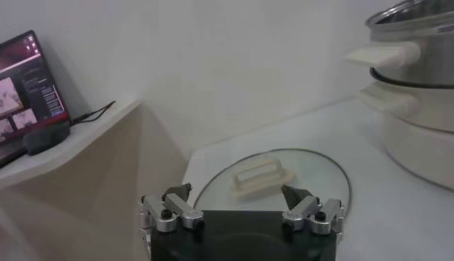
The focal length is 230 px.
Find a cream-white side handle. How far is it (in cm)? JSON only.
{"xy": [394, 54], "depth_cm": 25.0}
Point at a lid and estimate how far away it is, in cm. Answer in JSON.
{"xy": [243, 189], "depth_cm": 39.9}
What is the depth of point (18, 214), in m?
0.839
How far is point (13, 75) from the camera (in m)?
0.602
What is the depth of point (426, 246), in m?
0.251
